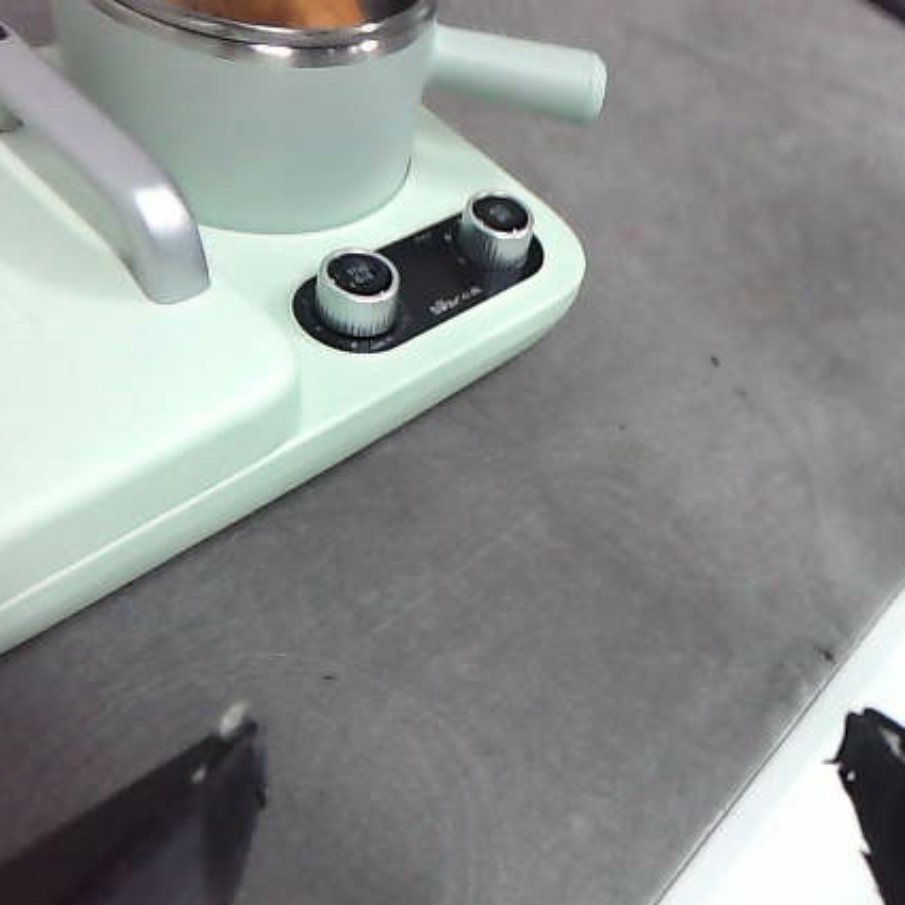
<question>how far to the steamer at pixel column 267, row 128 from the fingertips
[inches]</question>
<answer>13.0</answer>
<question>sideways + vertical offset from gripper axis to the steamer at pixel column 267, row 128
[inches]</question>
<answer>4.5 left, 3.1 up</answer>
